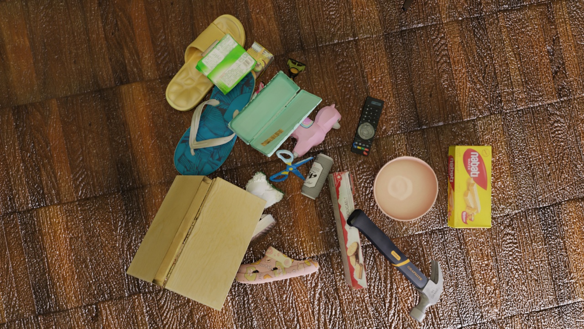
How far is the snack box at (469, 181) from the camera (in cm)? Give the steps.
Opposite edges: (469, 146), (469, 227)
True span across the view ≈ 19.9 cm
Span in pixels = 227 - 146 = 81 px
Focal length ≈ 420 px
Depth = focal length · true span / span in pixels = 420 · 19.9 / 81 = 103.2 cm
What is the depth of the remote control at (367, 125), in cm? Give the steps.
Opposite edges: (375, 98), (359, 154)
True span across the view ≈ 14.2 cm
Span in pixels = √((375 - 359)² + (154 - 98)²) = 58 px
Depth = focal length · true span / span in pixels = 420 · 14.2 / 58 = 102.8 cm
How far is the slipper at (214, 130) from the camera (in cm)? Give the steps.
Opposite edges: (249, 73), (197, 175)
True span across the view ≈ 26.7 cm
Span in pixels = √((249 - 197)² + (175 - 73)²) = 114 px
Depth = focal length · true span / span in pixels = 420 · 26.7 / 114 = 98.4 cm
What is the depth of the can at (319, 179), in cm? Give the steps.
Opposite edges: (326, 155), (307, 196)
True span across the view ≈ 11.0 cm
Span in pixels = √((326 - 307)² + (196 - 155)²) = 45 px
Depth = focal length · true span / span in pixels = 420 · 11.0 / 45 = 102.7 cm
